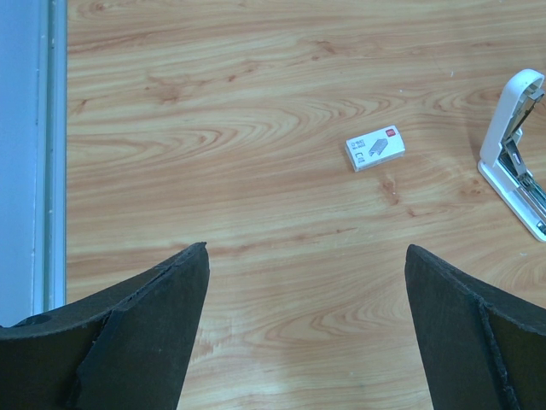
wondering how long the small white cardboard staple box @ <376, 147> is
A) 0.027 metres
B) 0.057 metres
B
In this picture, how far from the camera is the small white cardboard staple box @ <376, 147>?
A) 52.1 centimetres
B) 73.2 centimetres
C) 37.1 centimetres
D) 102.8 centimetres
C
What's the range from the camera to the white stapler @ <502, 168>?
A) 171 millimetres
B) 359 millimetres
B
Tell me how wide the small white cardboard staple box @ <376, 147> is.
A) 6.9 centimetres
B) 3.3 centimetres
B
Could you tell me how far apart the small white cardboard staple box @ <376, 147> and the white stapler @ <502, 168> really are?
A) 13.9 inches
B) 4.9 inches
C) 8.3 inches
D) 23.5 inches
B
